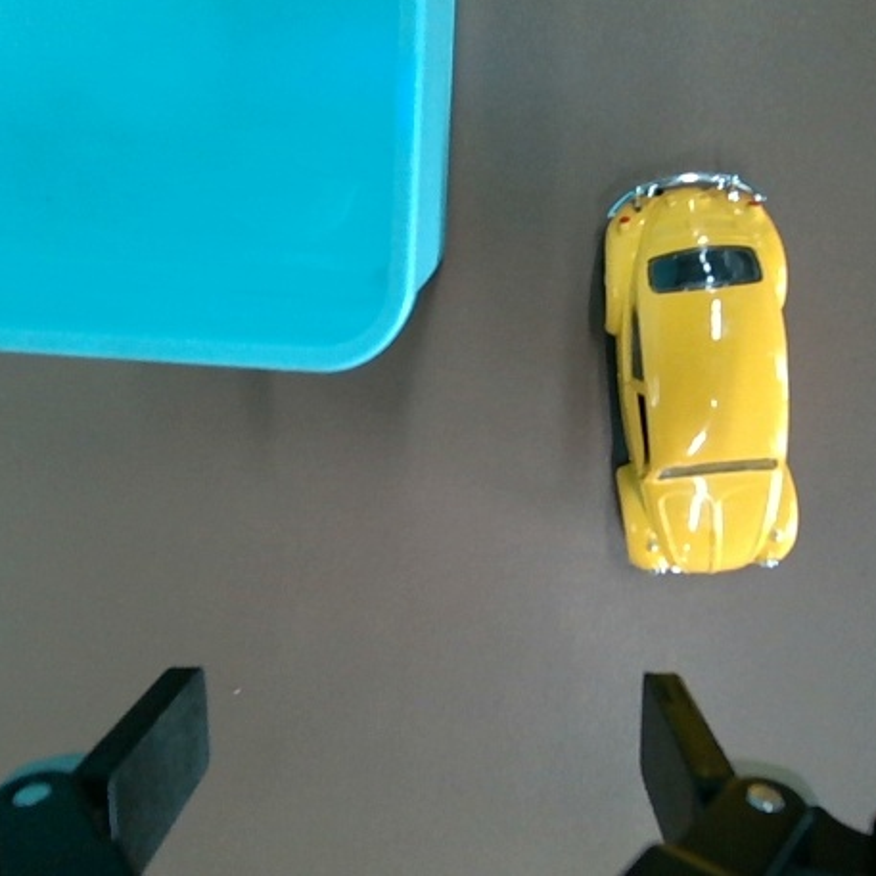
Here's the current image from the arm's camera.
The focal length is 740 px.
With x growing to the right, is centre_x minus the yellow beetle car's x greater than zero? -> No
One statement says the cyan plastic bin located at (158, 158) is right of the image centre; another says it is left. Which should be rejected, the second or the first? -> The first
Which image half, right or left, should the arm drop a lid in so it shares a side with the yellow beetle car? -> Right
